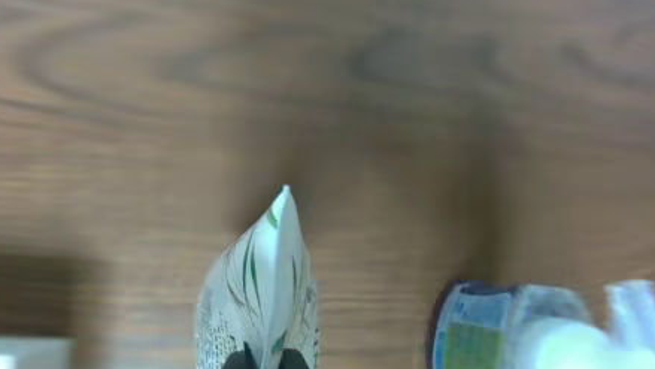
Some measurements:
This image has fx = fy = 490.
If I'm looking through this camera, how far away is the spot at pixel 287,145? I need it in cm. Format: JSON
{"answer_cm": 35}
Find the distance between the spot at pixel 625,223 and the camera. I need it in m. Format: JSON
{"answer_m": 0.38}
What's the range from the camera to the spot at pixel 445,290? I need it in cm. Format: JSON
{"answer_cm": 35}
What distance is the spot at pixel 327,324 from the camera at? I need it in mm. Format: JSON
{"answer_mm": 328}
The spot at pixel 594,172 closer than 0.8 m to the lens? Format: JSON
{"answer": true}
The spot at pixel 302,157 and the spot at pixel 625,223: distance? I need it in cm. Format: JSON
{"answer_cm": 24}
